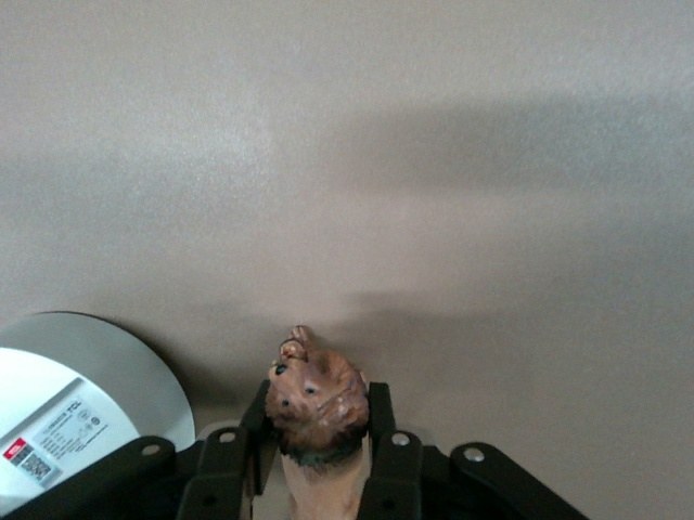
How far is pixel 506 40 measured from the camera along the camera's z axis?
15.0 cm

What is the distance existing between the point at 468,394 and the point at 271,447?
0.296 ft

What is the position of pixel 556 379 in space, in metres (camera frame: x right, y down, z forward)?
(0.090, 0.050, 0.182)

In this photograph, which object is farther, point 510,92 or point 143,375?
point 143,375

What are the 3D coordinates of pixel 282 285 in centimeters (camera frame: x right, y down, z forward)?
(-2.9, 0.9, 17.9)

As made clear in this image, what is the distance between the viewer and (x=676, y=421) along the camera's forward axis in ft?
0.60

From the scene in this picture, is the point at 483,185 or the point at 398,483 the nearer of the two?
the point at 398,483

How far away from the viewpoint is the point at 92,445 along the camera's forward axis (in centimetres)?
15.7

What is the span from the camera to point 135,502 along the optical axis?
4.00 inches

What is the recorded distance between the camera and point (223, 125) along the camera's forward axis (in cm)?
16.4

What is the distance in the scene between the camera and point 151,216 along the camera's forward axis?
176mm

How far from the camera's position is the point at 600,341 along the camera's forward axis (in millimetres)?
176

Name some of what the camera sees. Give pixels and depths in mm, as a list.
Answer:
- lion statue (317, 405): 119 mm
- table (434, 164): 163 mm

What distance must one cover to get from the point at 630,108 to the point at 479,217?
0.07 m

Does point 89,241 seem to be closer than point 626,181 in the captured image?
No

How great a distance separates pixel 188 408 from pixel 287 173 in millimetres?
119

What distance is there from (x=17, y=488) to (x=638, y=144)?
0.26 metres

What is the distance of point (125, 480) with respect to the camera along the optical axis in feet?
0.32
